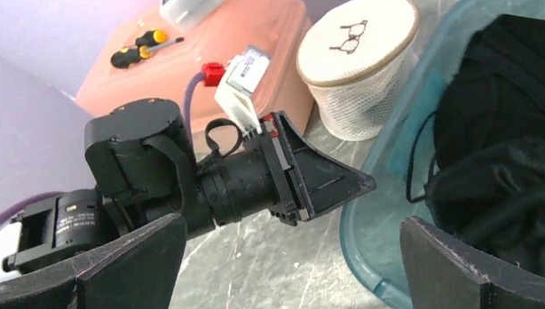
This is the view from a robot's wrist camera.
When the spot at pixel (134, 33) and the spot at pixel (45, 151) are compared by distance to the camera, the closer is the spot at pixel (134, 33).
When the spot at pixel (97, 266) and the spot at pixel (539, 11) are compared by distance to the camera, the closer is the spot at pixel (97, 266).
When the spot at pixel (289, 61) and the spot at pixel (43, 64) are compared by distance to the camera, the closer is the spot at pixel (289, 61).
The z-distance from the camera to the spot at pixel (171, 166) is 29.3 centimetres.
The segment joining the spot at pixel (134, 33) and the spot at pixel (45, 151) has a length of 44.8 centimetres.
